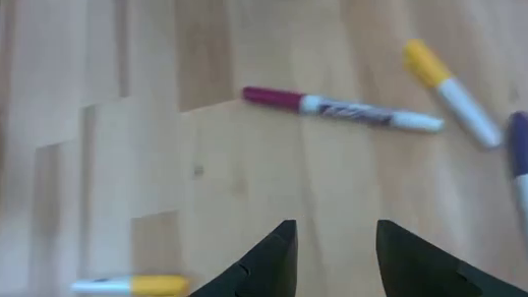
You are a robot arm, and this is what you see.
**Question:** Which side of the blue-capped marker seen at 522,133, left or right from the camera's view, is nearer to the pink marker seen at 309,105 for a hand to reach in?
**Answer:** left

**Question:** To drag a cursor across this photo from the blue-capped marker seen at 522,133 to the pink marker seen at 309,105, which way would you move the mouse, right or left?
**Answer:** left

